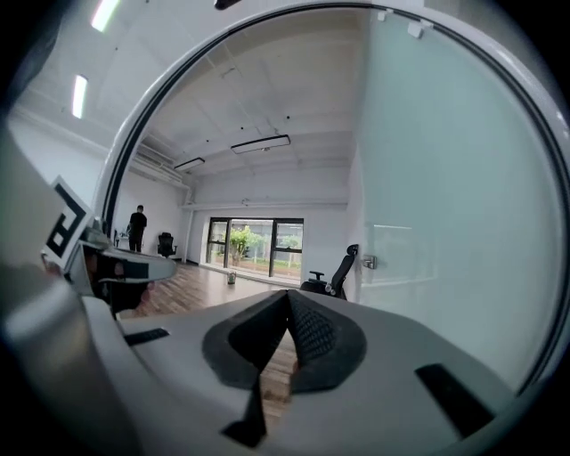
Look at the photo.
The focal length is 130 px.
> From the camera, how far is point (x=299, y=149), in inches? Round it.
118 inches.
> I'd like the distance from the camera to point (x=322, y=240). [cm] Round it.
314 centimetres.
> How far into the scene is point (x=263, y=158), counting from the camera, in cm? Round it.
347 centimetres.
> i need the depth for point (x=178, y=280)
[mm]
2559 millimetres.
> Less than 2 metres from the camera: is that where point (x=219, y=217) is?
No.
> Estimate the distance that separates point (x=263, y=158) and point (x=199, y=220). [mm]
3277 millimetres.
